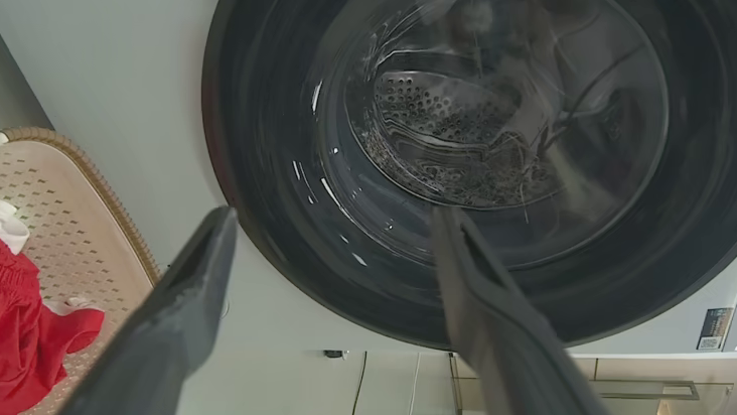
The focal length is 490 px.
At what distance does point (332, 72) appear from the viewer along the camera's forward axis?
454 millimetres

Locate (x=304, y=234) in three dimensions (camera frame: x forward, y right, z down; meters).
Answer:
(0.524, -0.069, 0.029)

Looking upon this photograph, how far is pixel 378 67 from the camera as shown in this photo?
474 millimetres

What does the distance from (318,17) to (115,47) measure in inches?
8.66

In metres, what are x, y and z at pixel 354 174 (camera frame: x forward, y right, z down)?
(0.528, -0.015, -0.035)

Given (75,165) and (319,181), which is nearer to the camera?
(75,165)

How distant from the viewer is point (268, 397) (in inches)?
42.76

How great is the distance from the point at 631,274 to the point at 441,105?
0.247 metres

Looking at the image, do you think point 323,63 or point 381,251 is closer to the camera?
point 323,63

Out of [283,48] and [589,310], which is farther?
[589,310]

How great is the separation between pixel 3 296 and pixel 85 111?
220 millimetres

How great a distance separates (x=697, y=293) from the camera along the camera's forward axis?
0.513 m

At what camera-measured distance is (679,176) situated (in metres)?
0.430

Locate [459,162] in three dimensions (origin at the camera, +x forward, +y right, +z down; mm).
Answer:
(530, 97, -48)

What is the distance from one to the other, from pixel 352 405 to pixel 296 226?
1.255 metres

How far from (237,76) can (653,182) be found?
1.256ft

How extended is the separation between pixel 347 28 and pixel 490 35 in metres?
0.129

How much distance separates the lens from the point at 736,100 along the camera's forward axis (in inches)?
14.90

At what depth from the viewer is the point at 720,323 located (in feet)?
1.755

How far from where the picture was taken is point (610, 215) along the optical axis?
48.2 centimetres

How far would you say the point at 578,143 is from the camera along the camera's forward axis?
476mm
